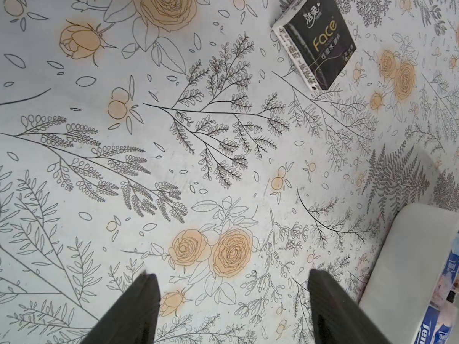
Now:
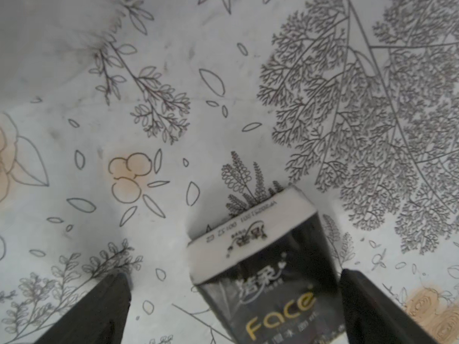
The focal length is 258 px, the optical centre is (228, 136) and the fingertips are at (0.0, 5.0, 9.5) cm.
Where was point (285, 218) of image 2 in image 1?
out of view
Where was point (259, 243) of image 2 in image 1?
out of view
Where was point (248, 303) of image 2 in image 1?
[311, 27]
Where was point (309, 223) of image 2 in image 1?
out of view
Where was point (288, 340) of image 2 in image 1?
[332, 51]
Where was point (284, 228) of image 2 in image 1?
out of view
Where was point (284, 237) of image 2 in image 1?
out of view
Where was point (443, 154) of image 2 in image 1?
out of view
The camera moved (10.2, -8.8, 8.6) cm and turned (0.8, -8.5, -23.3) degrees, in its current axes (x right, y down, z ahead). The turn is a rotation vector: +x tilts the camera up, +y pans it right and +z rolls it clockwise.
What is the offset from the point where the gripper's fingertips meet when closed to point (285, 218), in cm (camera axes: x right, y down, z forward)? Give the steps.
Same point in image 1: out of view, so can't triangulate
Depth ≈ 8.8 cm
Right of the camera ≈ 2.0 cm
Down from the camera ≈ 2.6 cm
Offset = (right, down, depth) - fingertips = (2.0, 2.6, 8.8) - (0.0, 5.0, 9.5) = (2.0, -2.4, -0.7) cm
Between the fingers? no
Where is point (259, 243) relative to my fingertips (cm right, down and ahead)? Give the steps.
Same point in image 1: out of view, so can't triangulate
Depth ≈ 8.4 cm
Right of the camera ≈ 1.0 cm
Down from the camera ≈ 3.3 cm
Offset = (right, down, depth) - fingertips = (1.0, 3.3, 8.4) - (0.0, 5.0, 9.5) = (1.0, -1.7, -1.1) cm
Between the fingers? no
